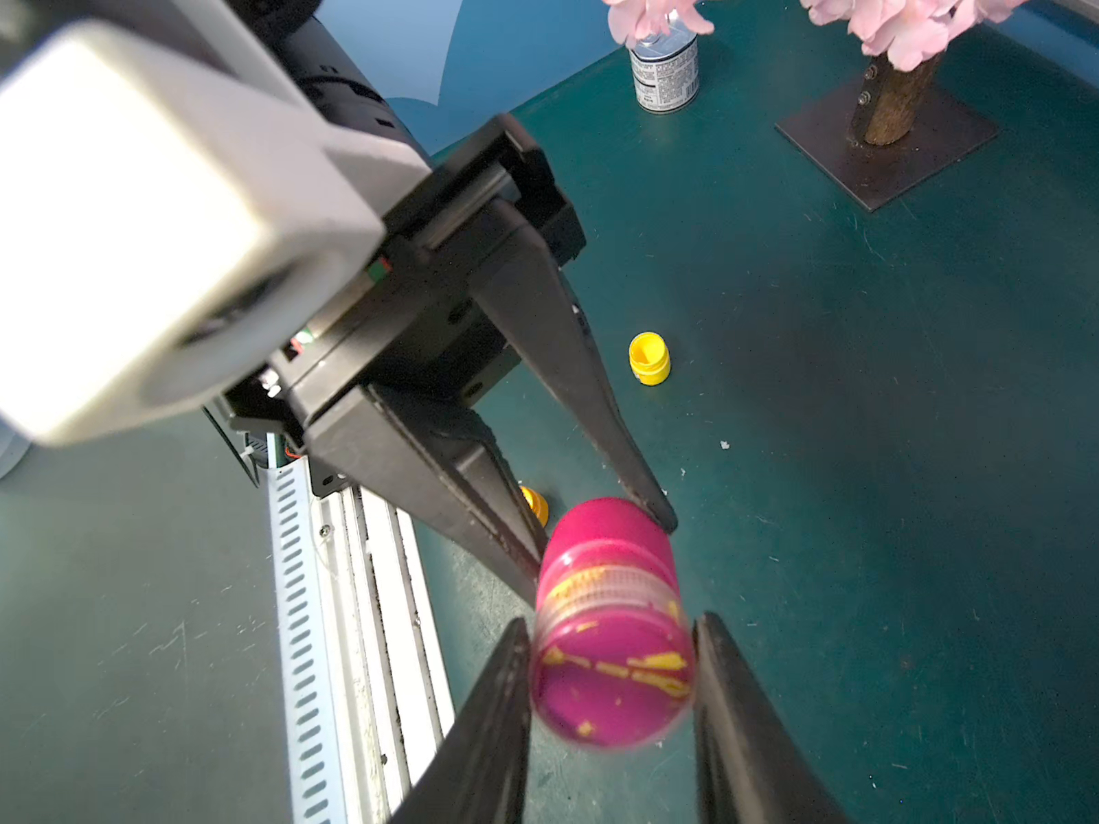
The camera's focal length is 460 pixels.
What's the range from the camera to the lid at pixel (615,671)?
=> ~0.083 metres
Grasp planning: width of the lid at pixel (615,671)?
=> ~0.029 metres
